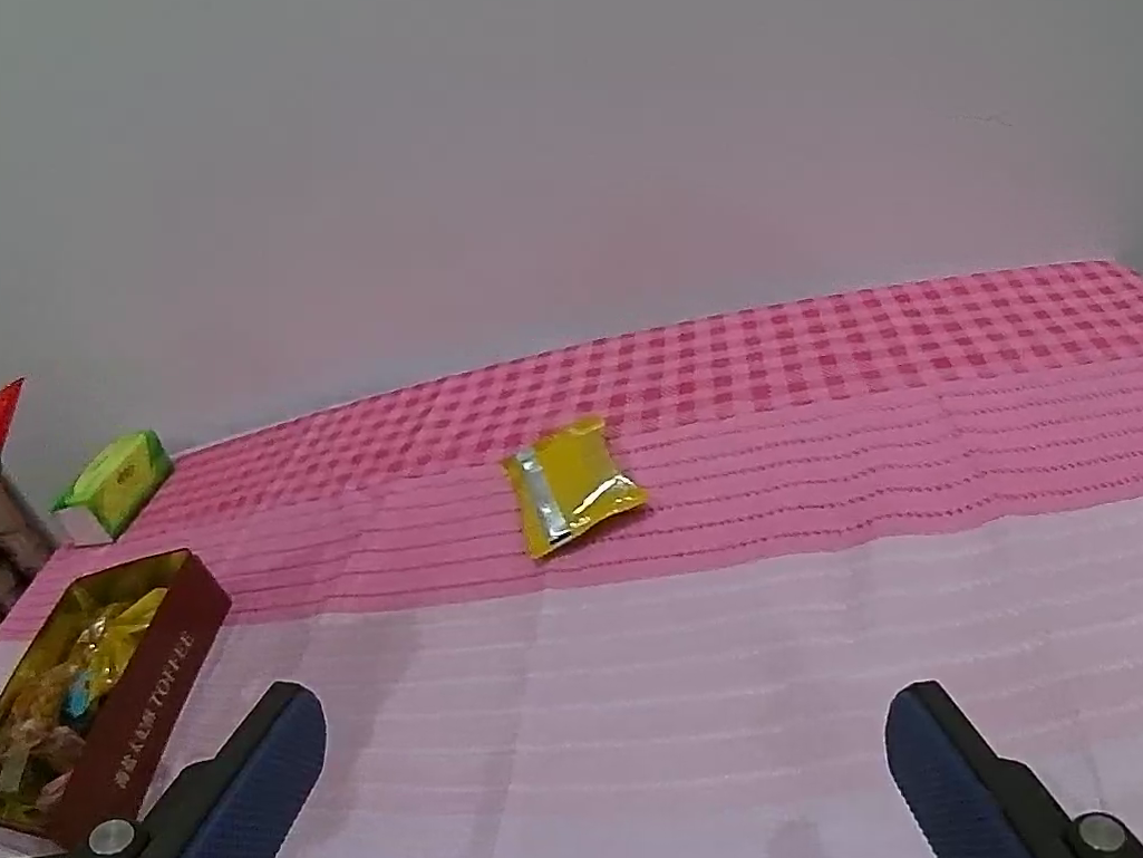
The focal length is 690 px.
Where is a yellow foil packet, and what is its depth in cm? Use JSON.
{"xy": [567, 481], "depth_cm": 40.7}
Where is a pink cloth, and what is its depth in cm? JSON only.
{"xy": [604, 844], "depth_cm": 24.0}
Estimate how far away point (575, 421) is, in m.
0.457
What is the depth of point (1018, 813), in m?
0.065
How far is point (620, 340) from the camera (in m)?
0.580
